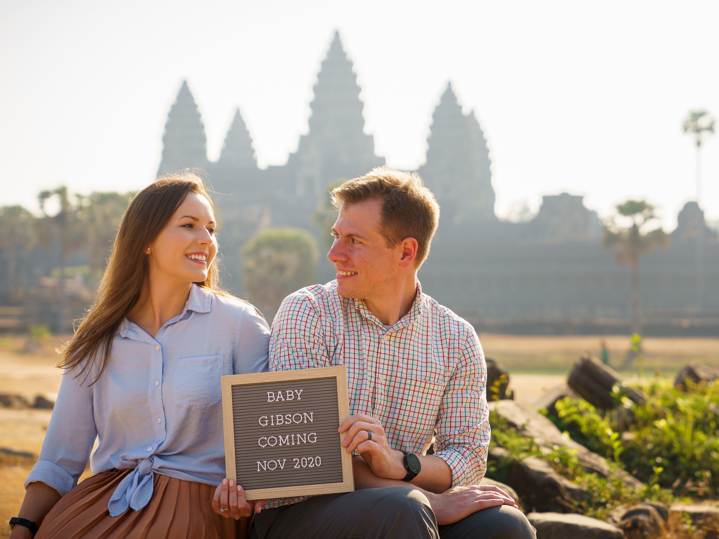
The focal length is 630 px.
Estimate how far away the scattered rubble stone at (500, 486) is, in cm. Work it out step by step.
Edges: (482, 478), (519, 500)
Real size ≈ 22.7 cm
Apparent size = √((519 - 482)² + (500 - 478)²) = 43 px
Depth = focal length × real size / apparent size = 630 × 22.7 / 43 = 332.6 cm
